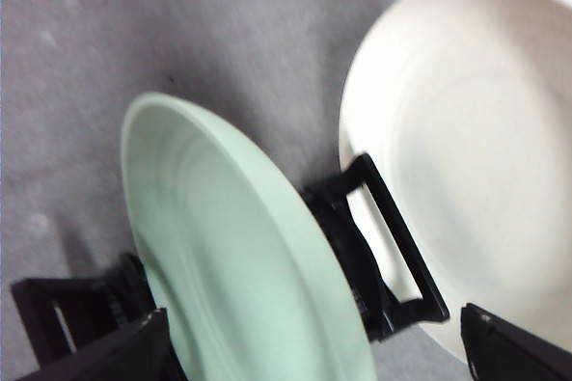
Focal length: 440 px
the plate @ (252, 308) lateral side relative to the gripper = left
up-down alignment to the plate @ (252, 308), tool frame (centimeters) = down by 4.2
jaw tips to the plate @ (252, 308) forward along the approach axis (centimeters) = 7.9
